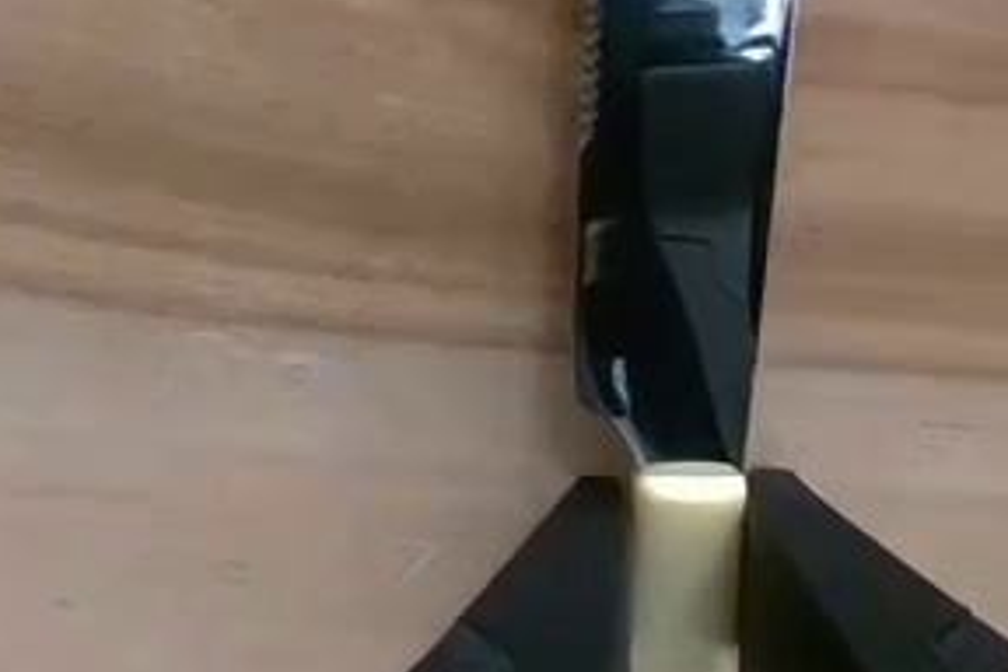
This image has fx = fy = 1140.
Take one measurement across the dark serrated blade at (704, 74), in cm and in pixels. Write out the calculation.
Actual size ~ 1.6 cm
Edges: (590, 67), (789, 80)
Apparent size = sqrt((789 - 590)**2 + (80 - 67)**2) = 199 px
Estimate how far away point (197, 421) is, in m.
0.10
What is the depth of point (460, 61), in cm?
9.1
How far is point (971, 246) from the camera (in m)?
0.10
